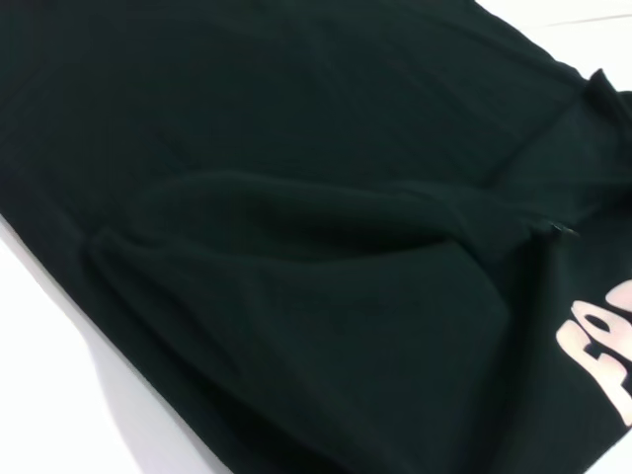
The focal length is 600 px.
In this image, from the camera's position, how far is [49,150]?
0.30 m

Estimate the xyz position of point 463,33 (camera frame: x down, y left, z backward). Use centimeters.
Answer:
(-18.2, -13.5, -53.3)

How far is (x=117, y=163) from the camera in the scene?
31.2cm

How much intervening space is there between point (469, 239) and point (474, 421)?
0.11 m

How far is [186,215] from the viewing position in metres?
0.30

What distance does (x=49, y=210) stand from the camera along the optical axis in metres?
0.28

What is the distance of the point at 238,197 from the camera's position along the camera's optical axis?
12.32 inches

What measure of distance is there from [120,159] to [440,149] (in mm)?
209

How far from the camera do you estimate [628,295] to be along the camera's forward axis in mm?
361

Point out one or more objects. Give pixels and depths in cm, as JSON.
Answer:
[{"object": "black shirt", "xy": [296, 247], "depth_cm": 30.9}]

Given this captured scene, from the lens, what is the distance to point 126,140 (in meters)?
0.33

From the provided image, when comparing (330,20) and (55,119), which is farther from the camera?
(330,20)

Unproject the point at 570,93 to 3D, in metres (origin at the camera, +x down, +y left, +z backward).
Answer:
(-0.123, -0.218, -0.509)

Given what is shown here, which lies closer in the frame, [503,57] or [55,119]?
[55,119]

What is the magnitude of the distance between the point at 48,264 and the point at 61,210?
2.8 centimetres

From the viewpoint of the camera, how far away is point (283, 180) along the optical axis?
13.18 inches

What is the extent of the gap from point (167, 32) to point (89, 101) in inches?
3.79

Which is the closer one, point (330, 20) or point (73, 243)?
point (73, 243)
